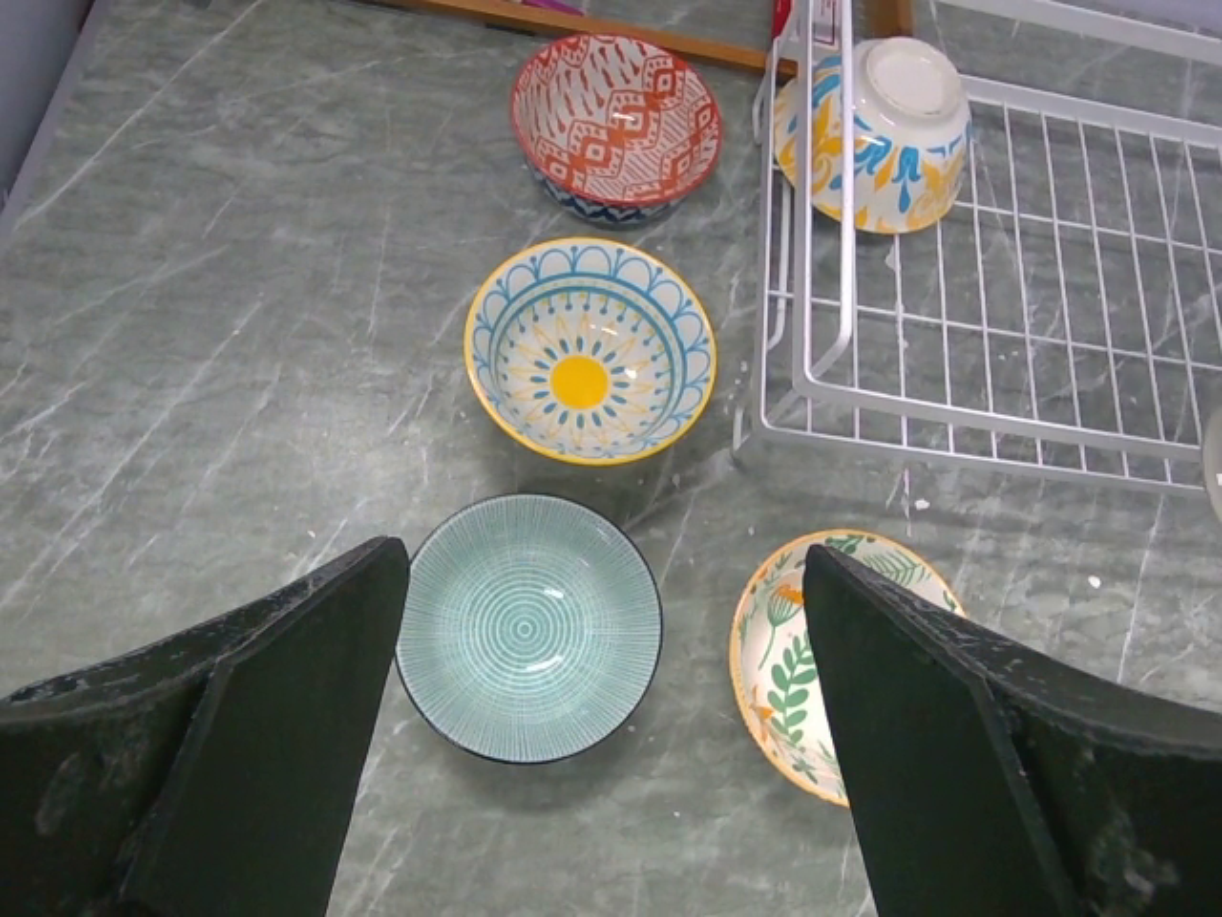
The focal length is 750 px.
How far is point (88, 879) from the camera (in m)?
0.065
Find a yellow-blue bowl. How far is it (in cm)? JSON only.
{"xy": [587, 348], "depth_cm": 41.2}
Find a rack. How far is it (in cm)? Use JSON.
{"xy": [948, 342], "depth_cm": 46.5}
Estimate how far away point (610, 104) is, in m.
0.451
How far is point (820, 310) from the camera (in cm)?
45.9
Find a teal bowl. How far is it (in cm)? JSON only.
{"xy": [527, 650], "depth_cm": 35.3}
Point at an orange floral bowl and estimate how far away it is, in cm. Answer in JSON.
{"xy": [617, 123], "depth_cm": 45.6}
